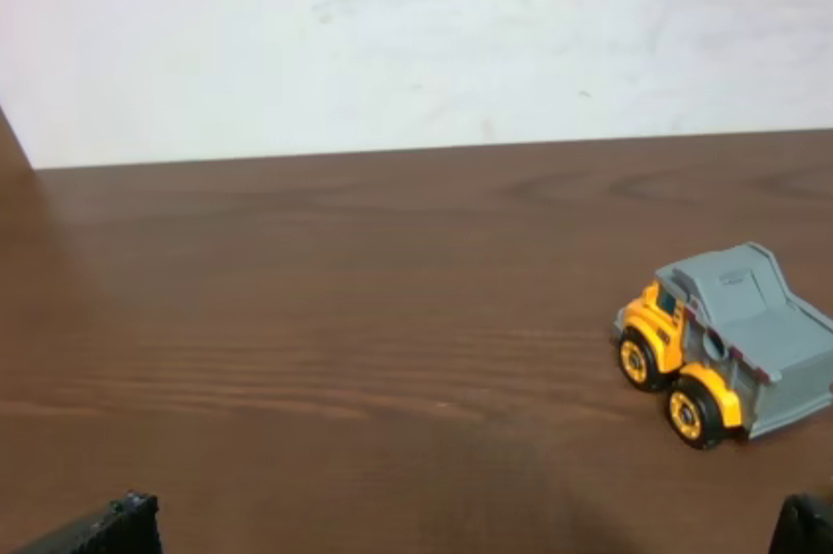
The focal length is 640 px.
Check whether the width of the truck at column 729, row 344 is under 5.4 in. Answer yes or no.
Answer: Yes
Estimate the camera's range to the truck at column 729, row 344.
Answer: 26.6 cm
